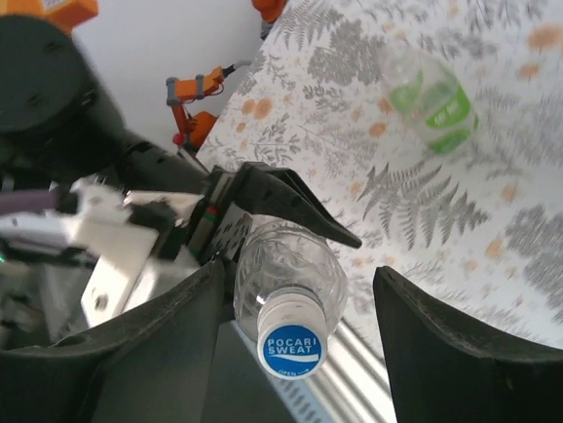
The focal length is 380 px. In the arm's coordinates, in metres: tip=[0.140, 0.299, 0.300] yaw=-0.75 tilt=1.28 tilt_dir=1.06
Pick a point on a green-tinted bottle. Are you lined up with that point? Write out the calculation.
Green-tinted bottle: at (432, 97)
Spot straight below the gripper: (490, 319)
Offset right in the image ≈ 0.006 m (measured in the arm's xy plane; from this camera angle, the point appears left of the landing spot)
Offset up in the image ≈ 0.183 m
Image right, in the arm's axes = (cos(yaw), sin(yaw)) = (cos(-0.75), sin(-0.75)) = (0.732, -0.682)
Image up, in the arm's axes = (-sin(yaw), cos(yaw)) = (0.682, 0.732)
Move = offset right × image right + offset up × image up = 0.006 × (0.732, -0.682) + 0.183 × (0.682, 0.732) = (0.129, 0.130) m
Target = tip + move = (0.140, 0.299) + (0.129, 0.130) = (0.269, 0.429) m
Distance to move = √(0.129² + 0.130²) = 0.183 m
Lined up (within 0.02 m)? 0.183 ≥ 0.02, so no
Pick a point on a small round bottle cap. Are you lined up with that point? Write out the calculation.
Small round bottle cap: at (291, 347)
Spot straight below the gripper: (490, 319)
Offset right in the image ≈ -0.012 m
Offset up in the image ≈ -0.028 m
Image right, in the arm's axes = (cos(yaw), sin(yaw)) = (cos(-0.75), sin(-0.75)) = (0.732, -0.682)
Image up, in the arm's axes = (-sin(yaw), cos(yaw)) = (0.682, 0.732)
Move = offset right × image right + offset up × image up = -0.012 × (0.732, -0.682) + (-0.028) × (0.682, 0.732) = (-0.028, -0.012) m
Target = tip + move = (0.140, 0.299) + (-0.028, -0.012) = (0.112, 0.287) m
Distance to move = √((-0.028)² + (-0.012)²) = 0.030 m
Lined up (within 0.02 m)? 0.030 ≥ 0.02, so no
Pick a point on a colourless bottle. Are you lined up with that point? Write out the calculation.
Colourless bottle: at (286, 273)
Spot straight below the gripper: (490, 319)
Offset right in the image ≈ -0.032 m
Offset up in the image ≈ 0.007 m
Image right, in the arm's axes = (cos(yaw), sin(yaw)) = (cos(-0.75), sin(-0.75)) = (0.732, -0.682)
Image up, in the arm's axes = (-sin(yaw), cos(yaw)) = (0.682, 0.732)
Move = offset right × image right + offset up × image up = -0.032 × (0.732, -0.682) + 0.007 × (0.682, 0.732) = (-0.019, 0.027) m
Target = tip + move = (0.140, 0.299) + (-0.019, 0.027) = (0.121, 0.326) m
Distance to move = √((-0.019)² + 0.027²) = 0.033 m
Lined up (within 0.02 m)? 0.033 ≥ 0.02, so no
